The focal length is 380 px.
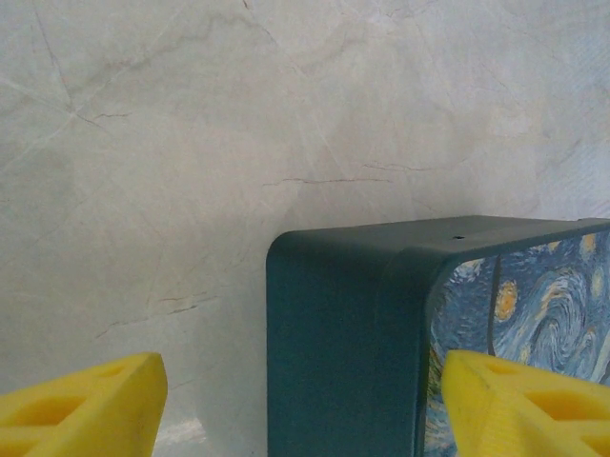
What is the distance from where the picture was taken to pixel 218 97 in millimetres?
130

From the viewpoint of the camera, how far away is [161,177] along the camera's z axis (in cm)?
12.1

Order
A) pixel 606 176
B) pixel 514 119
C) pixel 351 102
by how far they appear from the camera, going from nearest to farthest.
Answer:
pixel 351 102 → pixel 514 119 → pixel 606 176

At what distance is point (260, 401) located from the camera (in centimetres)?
15.3

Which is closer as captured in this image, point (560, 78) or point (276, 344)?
point (276, 344)

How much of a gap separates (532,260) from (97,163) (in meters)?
0.14

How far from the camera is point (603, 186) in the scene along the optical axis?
15.21 inches

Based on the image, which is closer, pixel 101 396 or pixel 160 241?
pixel 101 396

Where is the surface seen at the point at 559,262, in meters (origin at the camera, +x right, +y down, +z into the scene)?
(0.092, 0.012, 0.132)

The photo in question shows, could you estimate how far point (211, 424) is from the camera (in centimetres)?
14.0

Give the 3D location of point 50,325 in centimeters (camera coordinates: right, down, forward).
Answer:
(-7.2, 2.7, 10.6)

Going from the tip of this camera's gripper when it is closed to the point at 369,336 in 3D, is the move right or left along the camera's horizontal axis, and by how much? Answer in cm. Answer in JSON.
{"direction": "right", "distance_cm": 1.8}

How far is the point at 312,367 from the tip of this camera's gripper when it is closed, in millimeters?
33

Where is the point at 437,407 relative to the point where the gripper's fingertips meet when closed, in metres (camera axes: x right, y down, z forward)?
(0.034, 0.009, 0.000)

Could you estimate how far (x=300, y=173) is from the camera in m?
0.15

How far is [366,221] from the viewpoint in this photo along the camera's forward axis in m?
0.18

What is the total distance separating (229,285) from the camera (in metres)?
0.14

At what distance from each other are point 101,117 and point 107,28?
1.02 inches

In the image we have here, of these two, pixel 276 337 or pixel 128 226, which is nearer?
pixel 128 226

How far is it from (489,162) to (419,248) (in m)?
0.18

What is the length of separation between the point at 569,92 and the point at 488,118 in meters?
0.14

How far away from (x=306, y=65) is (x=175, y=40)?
53 millimetres

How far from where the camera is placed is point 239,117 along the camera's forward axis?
0.444ft

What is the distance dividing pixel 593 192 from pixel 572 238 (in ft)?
1.00

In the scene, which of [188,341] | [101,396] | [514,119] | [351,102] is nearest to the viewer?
[101,396]

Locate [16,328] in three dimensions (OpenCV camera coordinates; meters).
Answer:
(-0.078, 0.027, 0.102)

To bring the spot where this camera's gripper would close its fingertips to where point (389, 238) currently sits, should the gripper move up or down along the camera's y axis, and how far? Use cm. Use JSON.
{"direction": "up", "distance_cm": 3.2}
